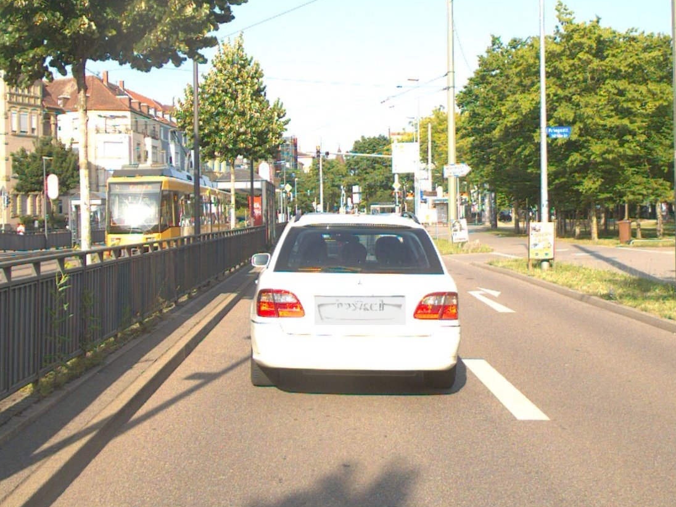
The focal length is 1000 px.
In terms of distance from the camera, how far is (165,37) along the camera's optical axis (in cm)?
1081

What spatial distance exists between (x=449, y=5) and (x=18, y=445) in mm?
43606

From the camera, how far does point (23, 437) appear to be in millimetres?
6219

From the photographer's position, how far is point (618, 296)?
15975 mm

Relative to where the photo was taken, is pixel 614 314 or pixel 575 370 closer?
pixel 575 370

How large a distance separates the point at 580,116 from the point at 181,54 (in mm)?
34841

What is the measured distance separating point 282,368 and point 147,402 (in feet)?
3.95

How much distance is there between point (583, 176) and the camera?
155ft

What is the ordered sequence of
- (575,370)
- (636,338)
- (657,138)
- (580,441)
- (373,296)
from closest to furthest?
(580,441), (373,296), (575,370), (636,338), (657,138)

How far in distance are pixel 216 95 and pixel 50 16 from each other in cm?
1858

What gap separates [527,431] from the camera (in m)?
7.12

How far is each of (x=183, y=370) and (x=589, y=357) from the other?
14.2 ft

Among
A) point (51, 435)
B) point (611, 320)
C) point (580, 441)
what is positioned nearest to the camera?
point (51, 435)

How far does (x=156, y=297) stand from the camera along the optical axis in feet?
37.3

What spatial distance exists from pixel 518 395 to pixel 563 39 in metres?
39.4

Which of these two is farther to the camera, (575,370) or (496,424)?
(575,370)

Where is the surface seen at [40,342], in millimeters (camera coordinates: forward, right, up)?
(7349, -2194, -621)

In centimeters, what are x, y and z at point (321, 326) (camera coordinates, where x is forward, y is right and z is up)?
(755, -13, -53)

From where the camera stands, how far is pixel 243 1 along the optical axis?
463 inches

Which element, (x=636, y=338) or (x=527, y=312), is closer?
(x=636, y=338)

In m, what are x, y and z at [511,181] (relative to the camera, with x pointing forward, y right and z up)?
(54.98, 9.55, 3.80)

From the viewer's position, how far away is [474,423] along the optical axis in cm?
739

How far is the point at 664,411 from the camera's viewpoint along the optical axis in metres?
7.90
